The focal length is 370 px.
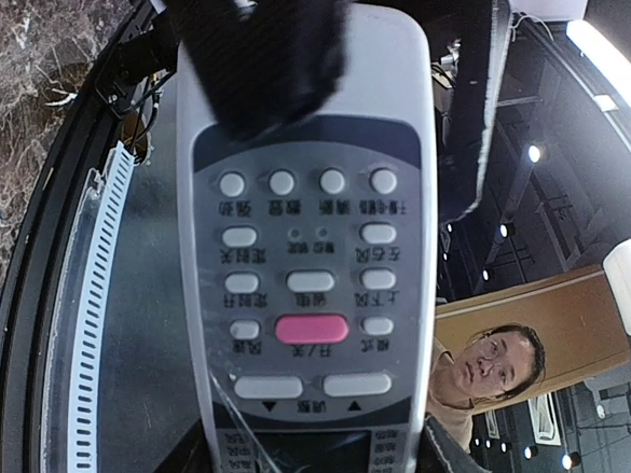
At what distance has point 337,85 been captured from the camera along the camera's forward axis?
6.9 cm

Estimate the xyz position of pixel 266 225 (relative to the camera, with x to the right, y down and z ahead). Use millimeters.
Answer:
(-9, -2, 70)

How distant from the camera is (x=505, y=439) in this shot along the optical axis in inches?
156.14

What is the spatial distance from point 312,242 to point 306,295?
0.034ft

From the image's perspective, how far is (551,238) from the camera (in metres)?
3.484

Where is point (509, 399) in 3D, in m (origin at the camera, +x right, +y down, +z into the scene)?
(0.481, 0.399, 0.768)

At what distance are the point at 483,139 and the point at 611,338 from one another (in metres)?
2.771

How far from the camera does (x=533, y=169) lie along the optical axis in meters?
3.645

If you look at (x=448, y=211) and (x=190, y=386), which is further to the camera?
(x=190, y=386)

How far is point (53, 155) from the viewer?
307mm

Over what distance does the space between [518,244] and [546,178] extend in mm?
1023

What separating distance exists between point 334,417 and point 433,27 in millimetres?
108

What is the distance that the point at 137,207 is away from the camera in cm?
44.7

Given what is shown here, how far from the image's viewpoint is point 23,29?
26.0 centimetres

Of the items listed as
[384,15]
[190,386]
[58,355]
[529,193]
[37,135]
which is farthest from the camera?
[529,193]

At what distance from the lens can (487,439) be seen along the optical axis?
4.110m

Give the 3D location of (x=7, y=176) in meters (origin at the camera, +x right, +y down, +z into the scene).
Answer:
(-0.271, -0.054, 0.244)

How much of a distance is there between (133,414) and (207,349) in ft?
1.186

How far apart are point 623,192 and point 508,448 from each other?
354.4cm

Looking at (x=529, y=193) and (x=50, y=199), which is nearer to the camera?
(x=50, y=199)

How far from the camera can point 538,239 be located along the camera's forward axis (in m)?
3.747

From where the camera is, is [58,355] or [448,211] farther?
[58,355]

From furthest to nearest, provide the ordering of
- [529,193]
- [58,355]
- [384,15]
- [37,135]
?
[529,193]
[37,135]
[58,355]
[384,15]
